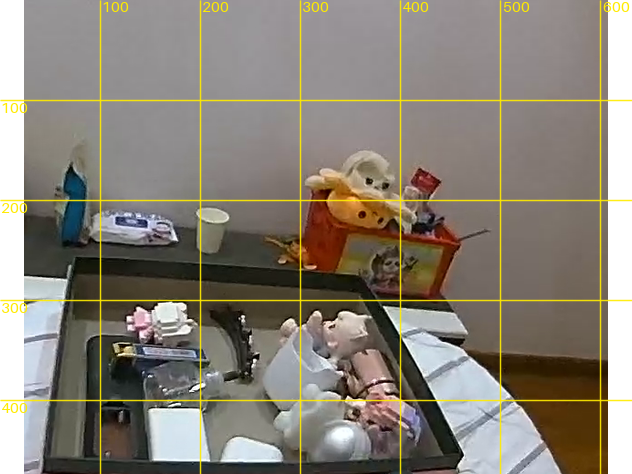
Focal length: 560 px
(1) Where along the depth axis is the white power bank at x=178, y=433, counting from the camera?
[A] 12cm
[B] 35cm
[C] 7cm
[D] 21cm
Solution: [B]
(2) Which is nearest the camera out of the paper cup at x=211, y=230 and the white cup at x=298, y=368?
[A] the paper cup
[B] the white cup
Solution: [B]
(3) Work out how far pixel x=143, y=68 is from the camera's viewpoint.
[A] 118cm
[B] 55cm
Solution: [A]
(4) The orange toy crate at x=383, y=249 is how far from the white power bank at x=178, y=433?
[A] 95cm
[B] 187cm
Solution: [A]
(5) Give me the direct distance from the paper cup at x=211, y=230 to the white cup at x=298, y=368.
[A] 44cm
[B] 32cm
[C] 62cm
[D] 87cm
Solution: [D]
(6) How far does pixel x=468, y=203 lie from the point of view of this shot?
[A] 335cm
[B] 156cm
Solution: [B]
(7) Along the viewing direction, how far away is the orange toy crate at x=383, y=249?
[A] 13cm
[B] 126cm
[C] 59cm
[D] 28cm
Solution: [B]
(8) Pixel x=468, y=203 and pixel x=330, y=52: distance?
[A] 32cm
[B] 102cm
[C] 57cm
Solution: [C]
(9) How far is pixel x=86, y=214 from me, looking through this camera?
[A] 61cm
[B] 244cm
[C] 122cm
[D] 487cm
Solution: [C]
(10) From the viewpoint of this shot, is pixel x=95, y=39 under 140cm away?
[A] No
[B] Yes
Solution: [B]
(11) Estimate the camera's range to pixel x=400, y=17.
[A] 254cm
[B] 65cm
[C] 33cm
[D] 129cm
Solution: [D]
